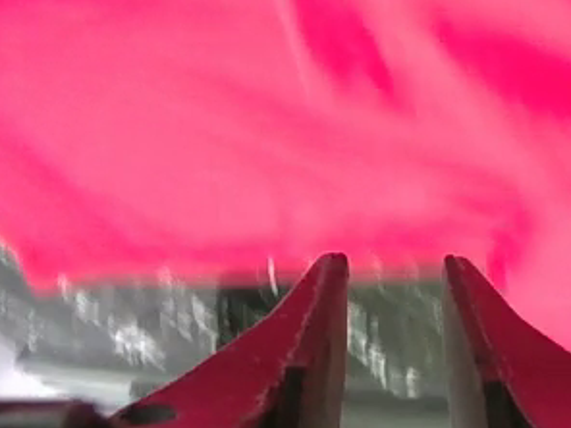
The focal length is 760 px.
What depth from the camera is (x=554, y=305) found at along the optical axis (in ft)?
1.113

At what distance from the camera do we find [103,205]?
47.4 cm

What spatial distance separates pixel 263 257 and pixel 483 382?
13.89 inches

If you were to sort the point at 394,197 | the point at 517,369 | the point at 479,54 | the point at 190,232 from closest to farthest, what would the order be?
the point at 517,369, the point at 479,54, the point at 394,197, the point at 190,232

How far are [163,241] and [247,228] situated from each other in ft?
0.268

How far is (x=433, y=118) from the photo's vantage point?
28.1 centimetres

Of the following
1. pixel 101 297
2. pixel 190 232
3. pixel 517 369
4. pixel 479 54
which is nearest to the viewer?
pixel 517 369

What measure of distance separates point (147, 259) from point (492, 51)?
322 millimetres

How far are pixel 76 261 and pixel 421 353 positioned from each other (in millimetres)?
259

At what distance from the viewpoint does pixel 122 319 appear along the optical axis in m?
0.644

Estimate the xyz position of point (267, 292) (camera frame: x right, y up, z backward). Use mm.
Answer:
(-10, -48, -479)

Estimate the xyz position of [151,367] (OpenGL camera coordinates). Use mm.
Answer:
(-118, -138, -716)

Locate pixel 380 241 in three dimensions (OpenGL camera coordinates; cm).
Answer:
(4.7, -1.4, -36.9)

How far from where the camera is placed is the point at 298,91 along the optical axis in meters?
0.307

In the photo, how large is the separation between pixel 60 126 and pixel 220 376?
0.351 m

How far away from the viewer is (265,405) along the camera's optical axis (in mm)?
82

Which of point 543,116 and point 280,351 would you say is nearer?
point 280,351

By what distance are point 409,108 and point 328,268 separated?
154 mm

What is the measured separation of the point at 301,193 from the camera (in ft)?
1.200

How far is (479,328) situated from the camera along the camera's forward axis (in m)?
0.104

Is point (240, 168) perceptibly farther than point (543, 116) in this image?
Yes

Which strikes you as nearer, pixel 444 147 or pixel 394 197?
pixel 444 147

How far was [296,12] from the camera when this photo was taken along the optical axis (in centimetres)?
27.0
